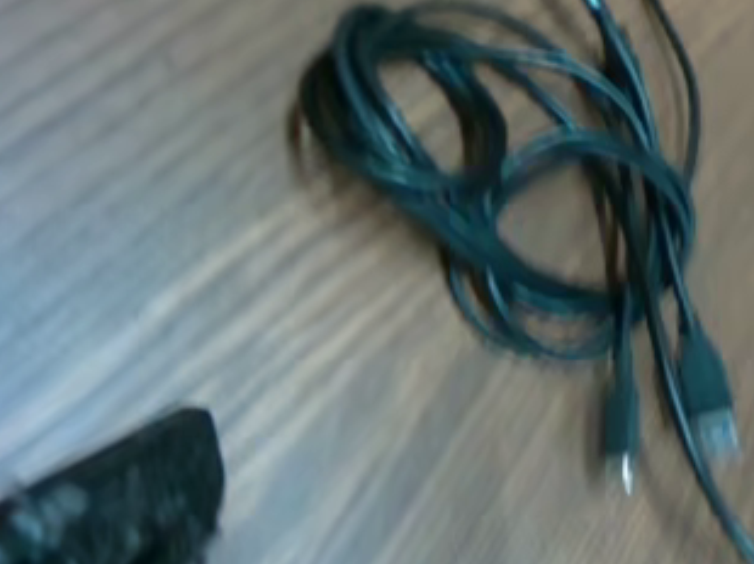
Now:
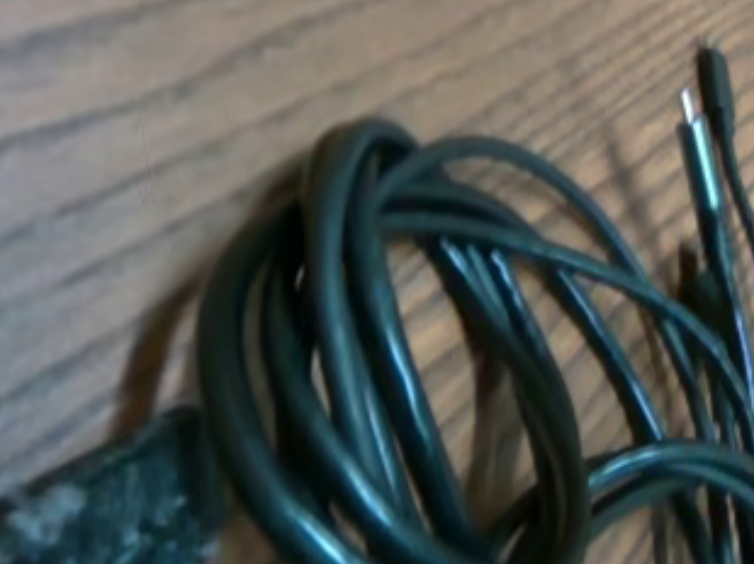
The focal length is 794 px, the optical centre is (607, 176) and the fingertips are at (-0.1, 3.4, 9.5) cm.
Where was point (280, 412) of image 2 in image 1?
[348, 130]
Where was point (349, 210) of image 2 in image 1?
[349, 47]
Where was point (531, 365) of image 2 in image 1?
[482, 110]
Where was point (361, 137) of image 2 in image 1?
[357, 17]
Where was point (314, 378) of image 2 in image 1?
[358, 116]
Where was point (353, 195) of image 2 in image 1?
[351, 41]
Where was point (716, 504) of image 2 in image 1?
[625, 174]
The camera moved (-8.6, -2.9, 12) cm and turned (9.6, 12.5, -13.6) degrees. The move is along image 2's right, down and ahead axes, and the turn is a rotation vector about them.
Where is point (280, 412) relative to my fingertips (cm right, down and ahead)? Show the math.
Match in image 1: (348, 130)
Lens distortion: small
Corrected for the turn = (348, 130) rotated by (-9.6, -12.5, 13.6) degrees = (145, 177)
Disparity in y = 177 - 412 = -235 px
Pixels from centre = 177 - 176 = 1 px
Depth = (focal length · move down - pixels from centre · move ahead) / disparity = (794 · (-2.9) - 1 · 12) / (-235) = (-2302.6 - 12) / (-235) = -2314.6 / (-235) = 9.8 cm
Right of the camera = (x - centre x) · depth / focal length = (280 - 607) · 9.8 / 794 = -4.0 cm
Down from the camera = (y - centre y) · depth / focal length = (412 - 176) · 9.8 / 794 = 2.9 cm
Offset = (right, down, depth) - fingertips = (-4.0, 2.9, 9.8) - (-0.1, 3.4, 9.5) = (-3.9, -0.5, 0.3) cm
Would the fingertips close on that exact spot? maybe
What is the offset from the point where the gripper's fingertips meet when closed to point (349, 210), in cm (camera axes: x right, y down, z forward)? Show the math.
Match in image 1: (349, 47)
Lens distortion: small
Corrected for the turn = (349, 47) rotated by (-9.6, -12.5, 13.6) degrees = (175, 92)
Disparity in x = 175 - 349 = -174 px
Pixels from centre = 175 - 607 = -432 px
Depth = (focal length · move right - pixels from centre · move ahead) / disparity = (794 · (-8.6) - (-432) · 12) / (-174) = (-6828.4 - (-5184)) / (-174) = -1644.4 / (-174) = 9.5 cm
Right of the camera = (x - centre x) · depth / focal length = (349 - 607) · 9.5 / 794 = -3.1 cm
Down from the camera = (y - centre y) · depth / focal length = (210 - 176) · 9.5 / 794 = 0.4 cm
Offset = (right, down, depth) - fingertips = (-3.1, 0.4, 9.5) - (-0.1, 3.4, 9.5) = (-3.0, -3.0, 0.0) cm
Would the fingertips close on that exact spot? no
